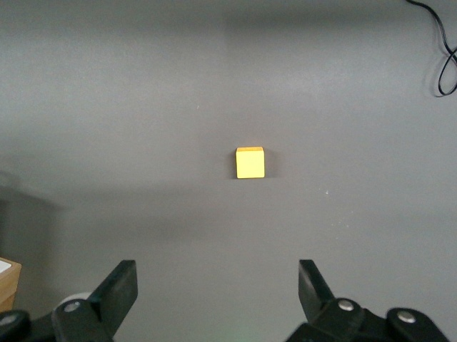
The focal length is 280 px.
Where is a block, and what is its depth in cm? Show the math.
Location: (250, 162)
Edges: (250, 147), (250, 178)
Apparent span = 178 - 147 = 31 px
Actual span ~ 5.9 cm
Distance from the camera = focal length * actual span / apparent span = 280 * 5.9 / 31 = 53.3 cm
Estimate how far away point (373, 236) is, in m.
0.577
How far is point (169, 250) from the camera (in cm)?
60.8
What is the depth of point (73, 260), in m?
0.627
